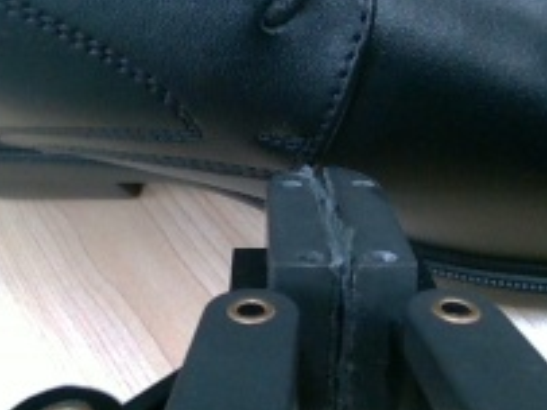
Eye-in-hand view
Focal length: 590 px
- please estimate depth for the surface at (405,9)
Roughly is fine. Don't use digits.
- ninety-seven millimetres
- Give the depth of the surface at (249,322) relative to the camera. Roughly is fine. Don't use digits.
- seventy-one millimetres
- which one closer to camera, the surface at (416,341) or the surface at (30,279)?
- the surface at (416,341)
